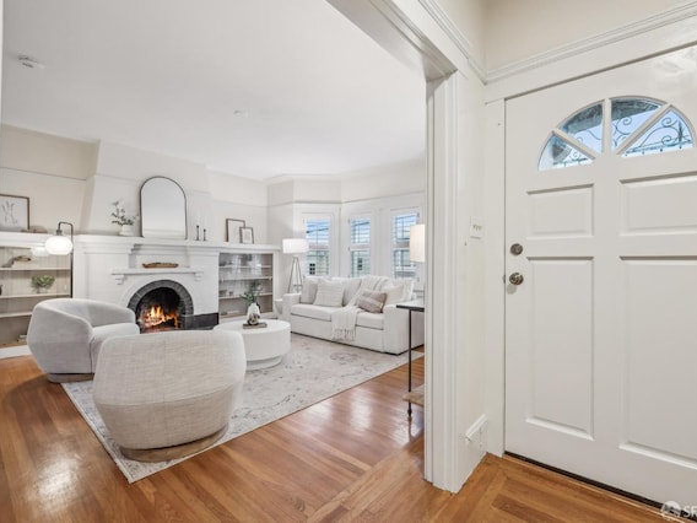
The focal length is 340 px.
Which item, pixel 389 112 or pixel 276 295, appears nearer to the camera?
pixel 389 112

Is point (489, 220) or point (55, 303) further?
point (55, 303)

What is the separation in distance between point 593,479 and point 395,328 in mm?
2382

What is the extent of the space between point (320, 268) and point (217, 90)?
372 cm

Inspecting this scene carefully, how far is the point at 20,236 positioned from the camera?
3833 millimetres

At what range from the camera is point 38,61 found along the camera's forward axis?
274cm

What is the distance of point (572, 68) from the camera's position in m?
1.65

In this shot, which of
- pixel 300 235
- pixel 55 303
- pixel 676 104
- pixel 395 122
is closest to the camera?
pixel 676 104

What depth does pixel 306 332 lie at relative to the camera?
4844mm

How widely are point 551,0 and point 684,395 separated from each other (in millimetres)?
1952

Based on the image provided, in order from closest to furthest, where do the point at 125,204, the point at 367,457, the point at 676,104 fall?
1. the point at 676,104
2. the point at 367,457
3. the point at 125,204

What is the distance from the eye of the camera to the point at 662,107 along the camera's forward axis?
1.47 m

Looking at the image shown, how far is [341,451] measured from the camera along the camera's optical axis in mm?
1955

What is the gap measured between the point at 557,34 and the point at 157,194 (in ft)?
16.4

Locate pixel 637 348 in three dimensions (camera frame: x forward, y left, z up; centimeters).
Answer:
(152, -130, -39)

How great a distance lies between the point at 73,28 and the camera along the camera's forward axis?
7.75 ft

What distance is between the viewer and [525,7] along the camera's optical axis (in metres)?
1.80

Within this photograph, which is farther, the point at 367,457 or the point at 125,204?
the point at 125,204

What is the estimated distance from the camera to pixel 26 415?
94.6 inches

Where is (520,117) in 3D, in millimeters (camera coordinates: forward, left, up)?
(1809, -920, 769)

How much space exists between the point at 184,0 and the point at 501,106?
6.56ft

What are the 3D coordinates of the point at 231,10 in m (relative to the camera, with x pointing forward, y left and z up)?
(2.18, 0.75, 1.60)

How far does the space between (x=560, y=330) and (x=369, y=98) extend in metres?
2.71
